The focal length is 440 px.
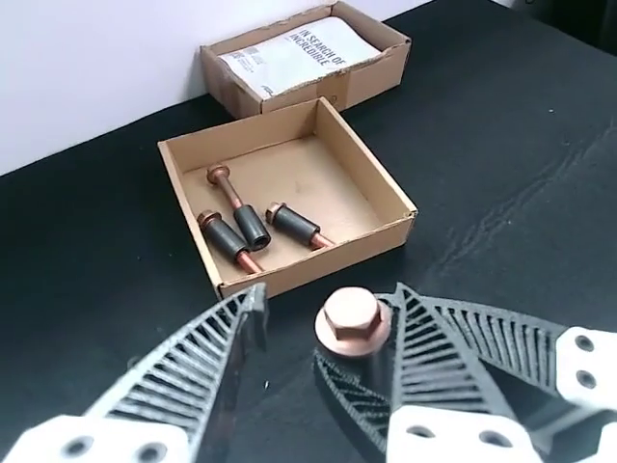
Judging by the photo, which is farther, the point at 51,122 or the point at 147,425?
the point at 51,122

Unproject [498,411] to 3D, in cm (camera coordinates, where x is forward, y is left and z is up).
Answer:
(7.7, -3.5, -3.3)

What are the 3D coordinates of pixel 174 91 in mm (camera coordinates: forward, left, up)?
(461, 131, 141)

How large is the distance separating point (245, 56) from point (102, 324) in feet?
0.957

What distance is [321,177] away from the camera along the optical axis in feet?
1.239

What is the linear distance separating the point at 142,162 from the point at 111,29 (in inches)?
4.77

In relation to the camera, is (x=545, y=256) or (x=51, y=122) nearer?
(x=545, y=256)

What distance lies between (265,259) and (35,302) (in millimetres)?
160

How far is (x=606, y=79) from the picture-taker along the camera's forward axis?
1.397 feet

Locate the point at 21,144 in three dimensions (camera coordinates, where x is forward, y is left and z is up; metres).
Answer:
(0.405, 0.256, 0.075)

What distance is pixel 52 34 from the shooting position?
0.366 meters

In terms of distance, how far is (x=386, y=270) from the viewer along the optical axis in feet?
1.021

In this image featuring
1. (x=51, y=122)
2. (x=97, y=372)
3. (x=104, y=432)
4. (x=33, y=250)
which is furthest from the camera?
(x=51, y=122)

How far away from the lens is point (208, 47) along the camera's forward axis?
44.5 centimetres

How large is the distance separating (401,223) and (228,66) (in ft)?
0.791

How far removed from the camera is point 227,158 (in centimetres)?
39.1

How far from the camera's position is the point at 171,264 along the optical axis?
1.037ft

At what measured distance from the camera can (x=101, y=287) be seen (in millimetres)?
304

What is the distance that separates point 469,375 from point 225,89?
1.307ft

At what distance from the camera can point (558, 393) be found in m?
0.105

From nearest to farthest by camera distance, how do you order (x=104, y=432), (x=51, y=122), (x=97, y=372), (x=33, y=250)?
1. (x=104, y=432)
2. (x=97, y=372)
3. (x=33, y=250)
4. (x=51, y=122)

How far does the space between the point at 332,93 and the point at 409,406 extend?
1.210 ft

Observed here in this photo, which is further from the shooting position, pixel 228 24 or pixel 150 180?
pixel 228 24
